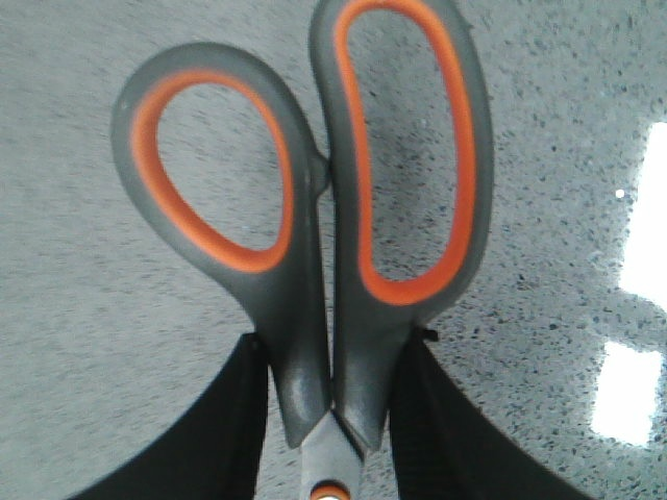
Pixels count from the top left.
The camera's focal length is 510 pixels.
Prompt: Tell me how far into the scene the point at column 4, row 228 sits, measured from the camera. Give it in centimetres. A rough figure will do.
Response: 35 centimetres

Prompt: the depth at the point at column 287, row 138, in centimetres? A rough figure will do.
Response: 11 centimetres

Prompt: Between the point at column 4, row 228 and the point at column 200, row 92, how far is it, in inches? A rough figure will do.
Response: 7 inches

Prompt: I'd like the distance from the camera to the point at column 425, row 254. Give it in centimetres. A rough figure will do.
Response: 25 centimetres

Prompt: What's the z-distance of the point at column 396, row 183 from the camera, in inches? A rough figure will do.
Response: 10 inches

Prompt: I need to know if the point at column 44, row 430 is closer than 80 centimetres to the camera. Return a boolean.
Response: true

